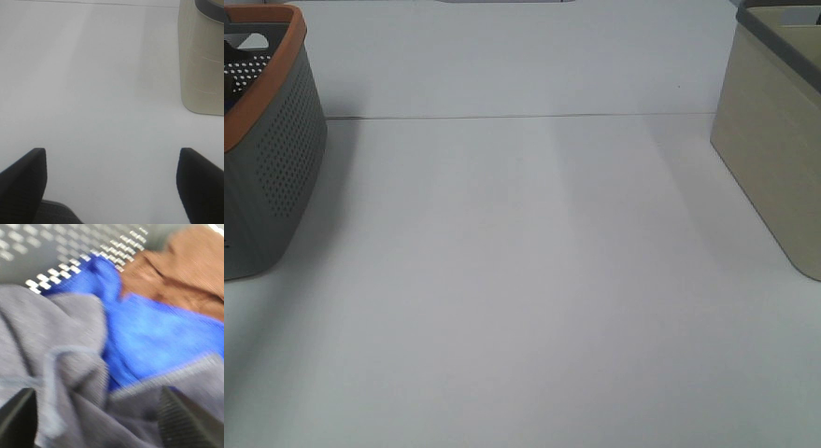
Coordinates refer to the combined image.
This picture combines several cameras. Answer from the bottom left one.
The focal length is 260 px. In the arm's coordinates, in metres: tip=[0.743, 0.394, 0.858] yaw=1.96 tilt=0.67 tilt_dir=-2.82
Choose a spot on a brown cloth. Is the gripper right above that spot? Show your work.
Brown cloth: at (203, 271)
Going straight down, the gripper lands at: (91, 408)
Error right in the image ≈ 0.092 m
Error up in the image ≈ 0.114 m
Image right, in the arm's axes = (cos(yaw), sin(yaw)) = (cos(1.96), sin(1.96)) = (-0.379, 0.925)
Image up, in the arm's axes = (-sin(yaw), cos(yaw)) = (-0.925, -0.379)
Move = error right * image right + error up * image up = 0.092 * (-0.379, 0.925) + 0.114 * (-0.925, -0.379) = (-0.140, 0.042) m
Target = tip + move = (0.743, 0.394) + (-0.140, 0.042) = (0.603, 0.436) m
Distance to move = sqrt((-0.140)^2 + 0.042^2) = 0.146 m
Lined up (within 0.02 m)? 0.146 >= 0.02, so no
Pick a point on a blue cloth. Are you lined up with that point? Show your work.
Blue cloth: at (166, 339)
Going straight down, the gripper lands at: (91, 408)
Error right in the image ≈ 0.063 m
Error up in the image ≈ 0.058 m
Image right, in the arm's axes = (cos(yaw), sin(yaw)) = (cos(1.96), sin(1.96)) = (-0.379, 0.925)
Image up, in the arm's axes = (-sin(yaw), cos(yaw)) = (-0.925, -0.379)
Move = error right * image right + error up * image up = 0.063 * (-0.379, 0.925) + 0.058 * (-0.925, -0.379) = (-0.078, 0.036) m
Target = tip + move = (0.743, 0.394) + (-0.078, 0.036) = (0.665, 0.430) m
Distance to move = sqrt((-0.078)^2 + 0.036^2) = 0.086 m
Lined up (within 0.02 m)? 0.086 >= 0.02, so no
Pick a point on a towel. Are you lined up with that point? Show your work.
Towel: at (35, 344)
Going straight down, the gripper lands at: (91, 408)
Error right in the image ≈ -0.040 m
Error up in the image ≈ 0.043 m
Image right, in the arm's axes = (cos(yaw), sin(yaw)) = (cos(1.96), sin(1.96)) = (-0.379, 0.925)
Image up, in the arm's axes = (-sin(yaw), cos(yaw)) = (-0.925, -0.379)
Move = error right * image right + error up * image up = -0.040 * (-0.379, 0.925) + 0.043 * (-0.925, -0.379) = (-0.025, -0.053) m
Target = tip + move = (0.743, 0.394) + (-0.025, -0.053) = (0.718, 0.341) m
Distance to move = sqrt((-0.025)^2 + (-0.053)^2) = 0.059 m
Lined up (within 0.02 m)? 0.059 >= 0.02, so no
